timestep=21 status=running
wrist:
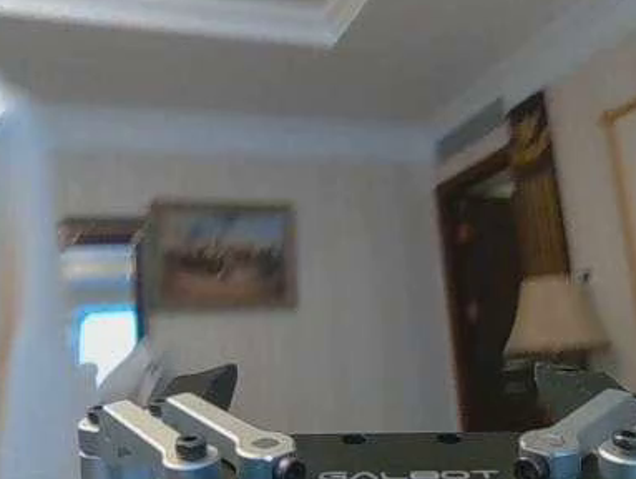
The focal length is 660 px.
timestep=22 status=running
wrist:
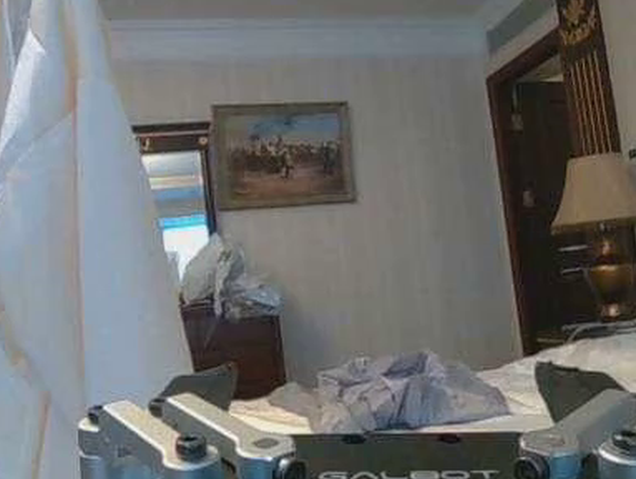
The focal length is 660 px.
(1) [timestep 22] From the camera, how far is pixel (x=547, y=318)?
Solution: 3.93 meters.
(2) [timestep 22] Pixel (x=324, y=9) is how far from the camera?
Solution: 3.83 meters.
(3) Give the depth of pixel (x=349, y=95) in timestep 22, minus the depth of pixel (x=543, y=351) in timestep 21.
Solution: 1.36 meters.
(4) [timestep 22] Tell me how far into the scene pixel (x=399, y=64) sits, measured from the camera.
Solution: 4.11 meters.
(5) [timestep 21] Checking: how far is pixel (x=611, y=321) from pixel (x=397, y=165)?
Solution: 1.82 meters.
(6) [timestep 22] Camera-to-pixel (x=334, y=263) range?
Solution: 3.90 meters.
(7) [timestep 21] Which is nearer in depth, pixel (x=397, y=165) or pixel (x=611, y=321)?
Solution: Pixel (x=611, y=321).
